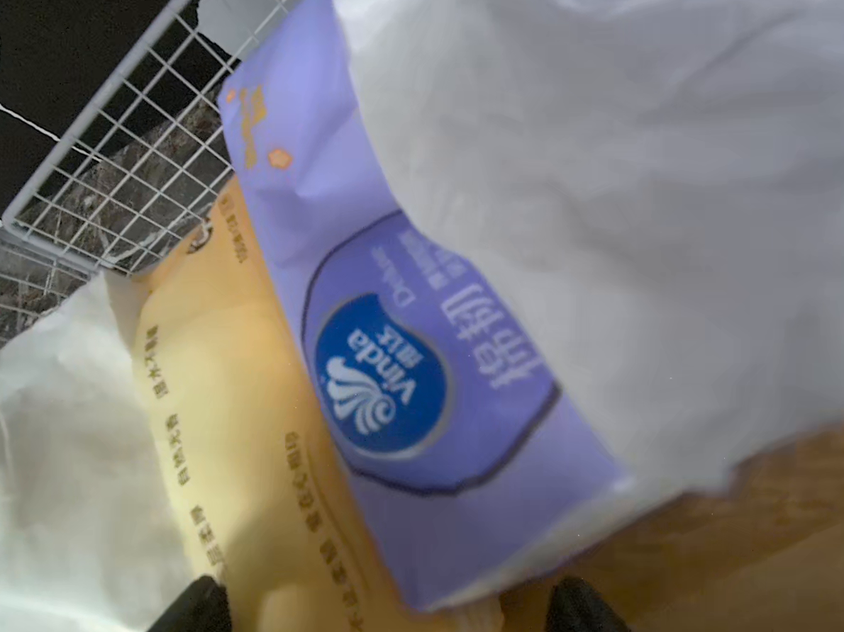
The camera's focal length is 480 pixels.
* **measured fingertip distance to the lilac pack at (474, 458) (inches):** 2
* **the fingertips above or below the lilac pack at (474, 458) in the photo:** below
